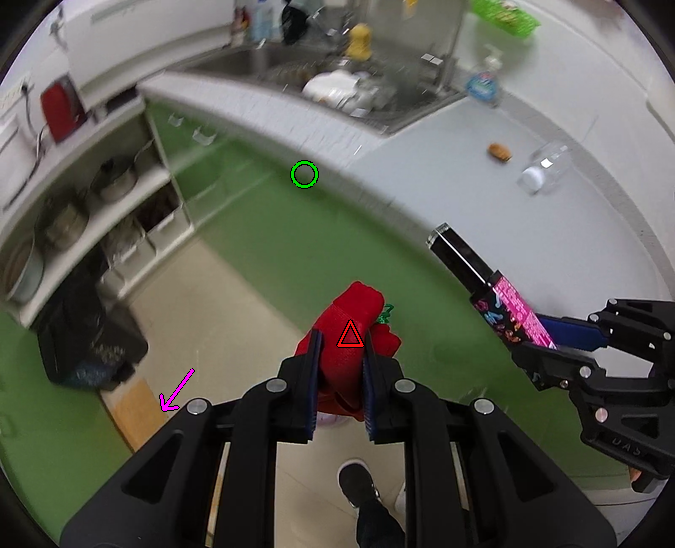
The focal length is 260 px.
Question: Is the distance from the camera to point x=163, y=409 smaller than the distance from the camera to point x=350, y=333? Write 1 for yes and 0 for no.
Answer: 0

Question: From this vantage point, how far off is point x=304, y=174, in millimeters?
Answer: 279 millimetres

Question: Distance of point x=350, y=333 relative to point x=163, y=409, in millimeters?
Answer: 1091 millimetres

